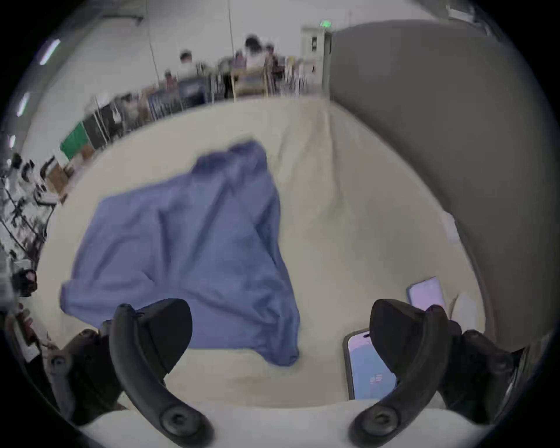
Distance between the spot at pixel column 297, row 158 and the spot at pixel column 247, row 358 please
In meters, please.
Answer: About 0.424 m
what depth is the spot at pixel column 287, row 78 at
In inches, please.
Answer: About 113.7 in
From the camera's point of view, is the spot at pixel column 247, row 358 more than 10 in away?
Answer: No
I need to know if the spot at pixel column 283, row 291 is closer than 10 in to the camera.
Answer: Yes
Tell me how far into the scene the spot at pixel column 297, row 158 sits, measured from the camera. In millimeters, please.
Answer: About 402 mm
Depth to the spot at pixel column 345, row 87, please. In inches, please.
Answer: About 24.8 in
